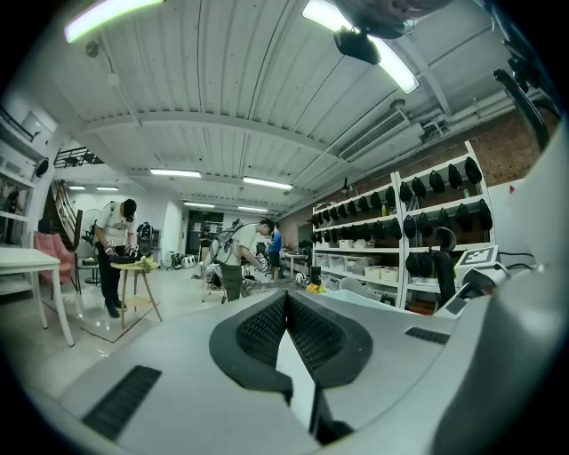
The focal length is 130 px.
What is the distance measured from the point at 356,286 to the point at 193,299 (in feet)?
8.780

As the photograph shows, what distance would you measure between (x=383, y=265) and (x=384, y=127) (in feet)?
7.491

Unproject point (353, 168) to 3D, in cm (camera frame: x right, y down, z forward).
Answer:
(165.9, -138.9, 290.9)

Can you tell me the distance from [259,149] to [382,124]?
88.83 inches

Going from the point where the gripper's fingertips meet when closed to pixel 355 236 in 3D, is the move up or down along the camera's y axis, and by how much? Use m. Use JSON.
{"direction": "down", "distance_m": 0.131}

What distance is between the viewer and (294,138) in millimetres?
2042

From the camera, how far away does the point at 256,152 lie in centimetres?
263.8

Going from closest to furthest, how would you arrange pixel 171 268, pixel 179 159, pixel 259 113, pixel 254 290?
pixel 254 290, pixel 259 113, pixel 179 159, pixel 171 268

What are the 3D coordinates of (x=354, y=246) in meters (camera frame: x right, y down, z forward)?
(1.198, 0.362, 2.157)

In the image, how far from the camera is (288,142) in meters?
2.067

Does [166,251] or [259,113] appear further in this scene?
[166,251]

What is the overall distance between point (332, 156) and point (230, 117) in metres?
1.935

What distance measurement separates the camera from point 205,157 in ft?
8.768

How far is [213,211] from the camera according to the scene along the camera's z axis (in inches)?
201.65

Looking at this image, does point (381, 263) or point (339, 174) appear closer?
point (381, 263)

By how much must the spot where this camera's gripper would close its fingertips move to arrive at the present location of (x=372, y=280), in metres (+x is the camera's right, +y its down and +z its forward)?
(1.271, 0.743, 1.562)

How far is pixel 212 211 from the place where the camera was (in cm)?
519.0

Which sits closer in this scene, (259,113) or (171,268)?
(259,113)

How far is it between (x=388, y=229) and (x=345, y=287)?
108.1 cm

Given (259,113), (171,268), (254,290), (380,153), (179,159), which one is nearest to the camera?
(254,290)

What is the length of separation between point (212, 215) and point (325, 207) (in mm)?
4475

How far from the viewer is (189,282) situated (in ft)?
9.640

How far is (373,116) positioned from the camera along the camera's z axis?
4.968 ft

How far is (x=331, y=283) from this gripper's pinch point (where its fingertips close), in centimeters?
281.4

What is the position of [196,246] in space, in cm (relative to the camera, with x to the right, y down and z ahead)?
(-361.8, 86.5, 494.7)

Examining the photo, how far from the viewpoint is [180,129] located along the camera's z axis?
1.731m

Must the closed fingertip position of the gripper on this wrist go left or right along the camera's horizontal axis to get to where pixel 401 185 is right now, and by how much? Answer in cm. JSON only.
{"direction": "right", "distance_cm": 146.6}
